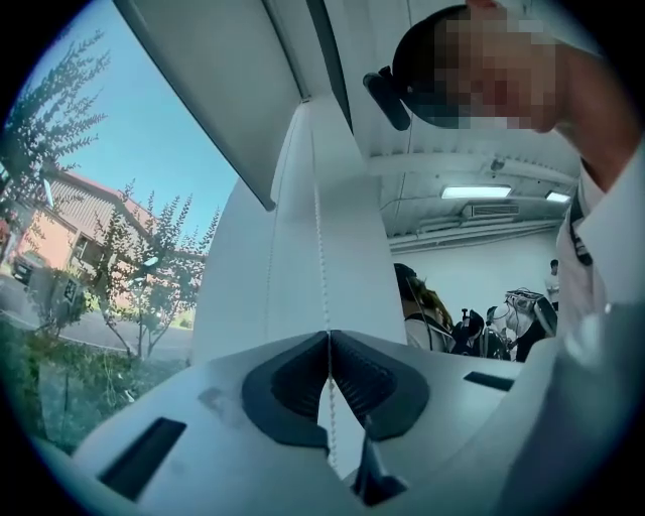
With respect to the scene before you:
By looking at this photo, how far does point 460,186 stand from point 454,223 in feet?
3.452

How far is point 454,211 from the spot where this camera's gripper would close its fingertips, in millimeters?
2901

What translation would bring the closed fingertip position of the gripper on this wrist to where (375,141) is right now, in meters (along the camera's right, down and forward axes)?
(0.469, -1.152, 1.087)

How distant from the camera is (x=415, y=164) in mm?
1267

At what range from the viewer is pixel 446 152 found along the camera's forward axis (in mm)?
1173

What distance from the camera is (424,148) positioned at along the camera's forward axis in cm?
119.1

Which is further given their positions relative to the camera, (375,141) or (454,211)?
(454,211)

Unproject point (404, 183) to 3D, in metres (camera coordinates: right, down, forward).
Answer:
(0.972, -0.900, 1.630)

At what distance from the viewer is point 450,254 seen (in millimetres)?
2282

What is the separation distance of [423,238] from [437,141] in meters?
1.380

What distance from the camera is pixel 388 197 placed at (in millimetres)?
1840

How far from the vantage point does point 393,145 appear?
3.989 ft

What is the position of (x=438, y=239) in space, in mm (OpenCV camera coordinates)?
(1823, -290, 2098)

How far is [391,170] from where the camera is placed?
1.340m

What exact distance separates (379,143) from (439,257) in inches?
85.49

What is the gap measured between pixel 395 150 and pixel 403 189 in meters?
0.578

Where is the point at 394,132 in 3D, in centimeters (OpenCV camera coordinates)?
(63.9, -115.0, 109.3)

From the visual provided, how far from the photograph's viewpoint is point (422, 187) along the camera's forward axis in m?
1.652

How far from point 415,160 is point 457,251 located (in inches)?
78.99

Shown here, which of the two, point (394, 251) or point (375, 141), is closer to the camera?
point (375, 141)

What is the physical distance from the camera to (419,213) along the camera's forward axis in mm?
2079

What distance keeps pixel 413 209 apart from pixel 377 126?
53.29 inches
